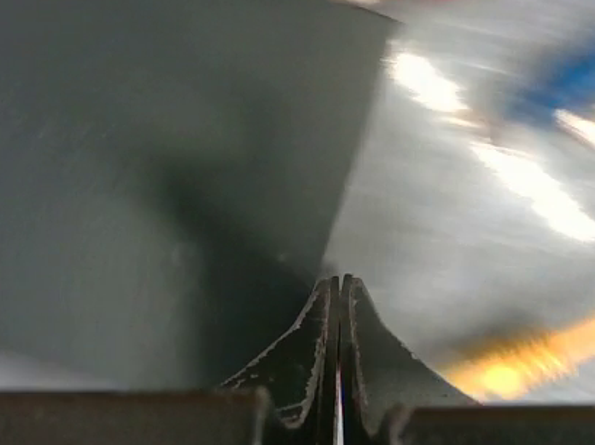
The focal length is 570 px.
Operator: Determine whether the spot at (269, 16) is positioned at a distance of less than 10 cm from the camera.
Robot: No
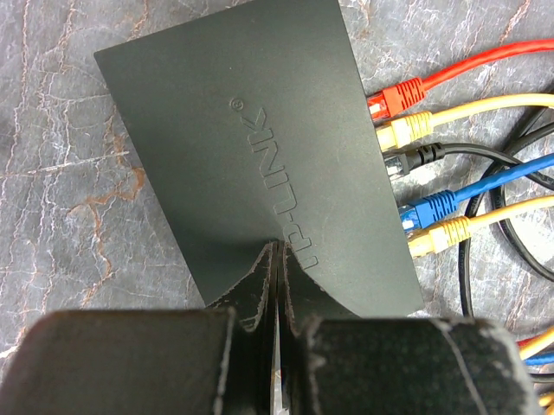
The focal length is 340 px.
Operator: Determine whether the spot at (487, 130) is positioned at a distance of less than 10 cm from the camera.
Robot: No
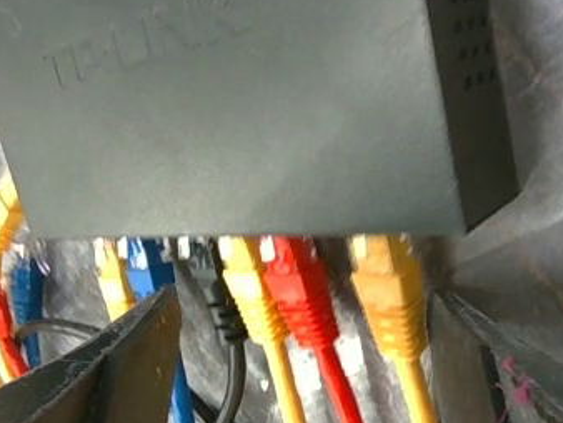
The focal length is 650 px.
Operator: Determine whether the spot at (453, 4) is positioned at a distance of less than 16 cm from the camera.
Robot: Yes
